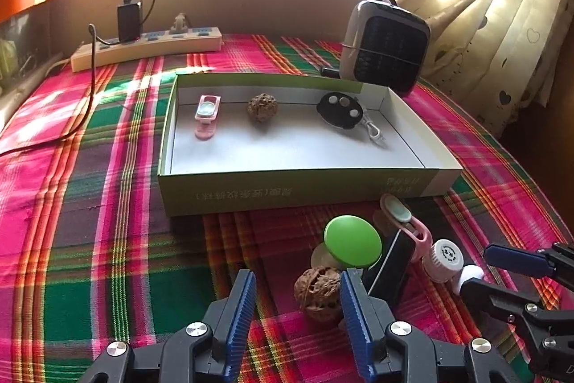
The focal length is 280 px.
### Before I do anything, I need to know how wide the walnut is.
2.8 centimetres.

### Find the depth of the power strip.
32.1 centimetres.

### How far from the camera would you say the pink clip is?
20.6 centimetres.

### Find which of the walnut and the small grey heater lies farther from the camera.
The small grey heater.

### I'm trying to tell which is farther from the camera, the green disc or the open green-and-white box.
The open green-and-white box.

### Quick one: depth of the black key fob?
26.4 centimetres.

